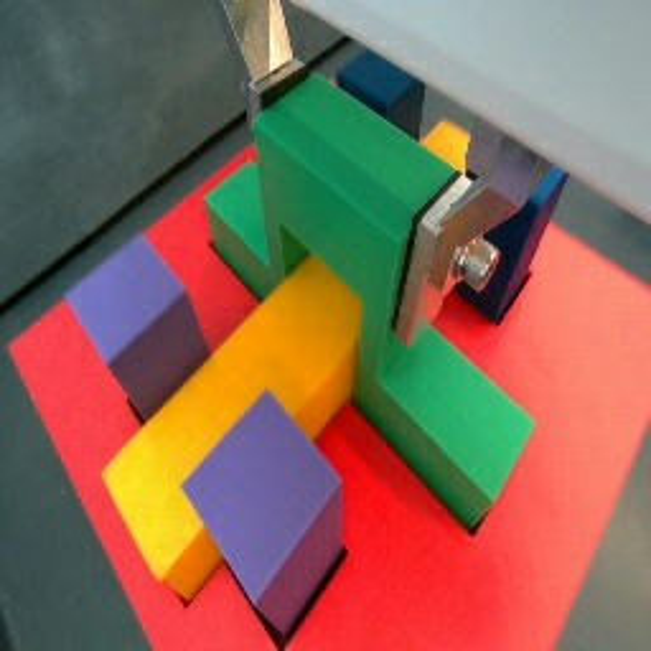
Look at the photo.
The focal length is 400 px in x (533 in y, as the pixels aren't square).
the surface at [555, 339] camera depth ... 177 mm.
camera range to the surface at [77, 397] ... 177 mm.
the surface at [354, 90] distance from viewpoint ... 179 mm.
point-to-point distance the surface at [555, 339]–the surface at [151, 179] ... 290 mm.
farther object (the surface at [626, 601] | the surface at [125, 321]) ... The surface at [626, 601].
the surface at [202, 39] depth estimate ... 326 mm.
